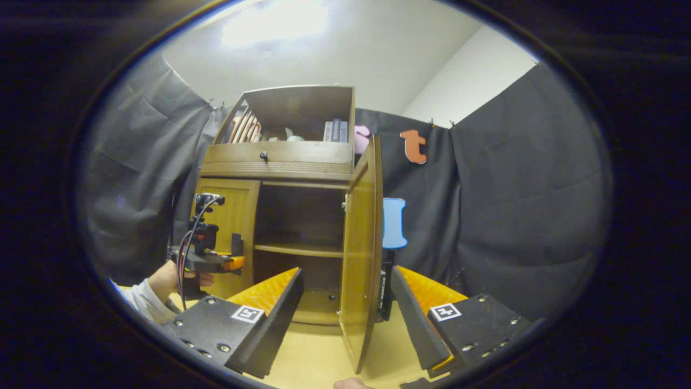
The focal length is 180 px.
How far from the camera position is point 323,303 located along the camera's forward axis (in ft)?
1.959

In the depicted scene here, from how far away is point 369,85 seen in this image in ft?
5.848

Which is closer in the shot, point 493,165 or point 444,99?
point 493,165

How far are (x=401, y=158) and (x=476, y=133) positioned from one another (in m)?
0.635

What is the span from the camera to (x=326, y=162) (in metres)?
0.503

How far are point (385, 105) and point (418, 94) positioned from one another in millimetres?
537

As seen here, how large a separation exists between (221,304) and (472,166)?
50.21 inches

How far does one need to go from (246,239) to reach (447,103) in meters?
1.970

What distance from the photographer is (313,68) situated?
1473 millimetres

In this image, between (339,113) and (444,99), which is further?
(444,99)

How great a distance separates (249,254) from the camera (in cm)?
42.7

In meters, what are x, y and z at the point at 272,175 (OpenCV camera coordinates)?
(-0.219, -0.078, 0.473)

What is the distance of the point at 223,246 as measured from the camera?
0.416 metres

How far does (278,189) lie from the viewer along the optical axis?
1.783 ft

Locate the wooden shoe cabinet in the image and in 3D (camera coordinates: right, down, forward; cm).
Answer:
(280,162), at (-20.1, -12.5, 48.7)

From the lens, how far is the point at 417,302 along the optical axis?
8.8 centimetres

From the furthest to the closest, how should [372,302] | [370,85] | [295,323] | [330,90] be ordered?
1. [370,85]
2. [330,90]
3. [295,323]
4. [372,302]

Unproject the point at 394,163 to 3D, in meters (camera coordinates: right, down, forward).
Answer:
(0.282, -0.237, 0.978)
